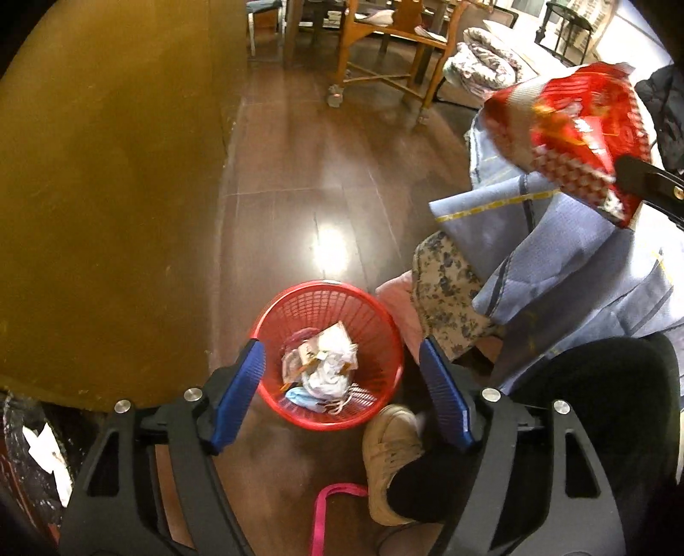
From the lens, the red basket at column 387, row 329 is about 0.370 m away.
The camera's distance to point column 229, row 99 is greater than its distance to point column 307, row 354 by 0.202 m.
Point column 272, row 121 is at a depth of 0.869 m.
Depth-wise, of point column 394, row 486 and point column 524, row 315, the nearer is point column 524, row 315.
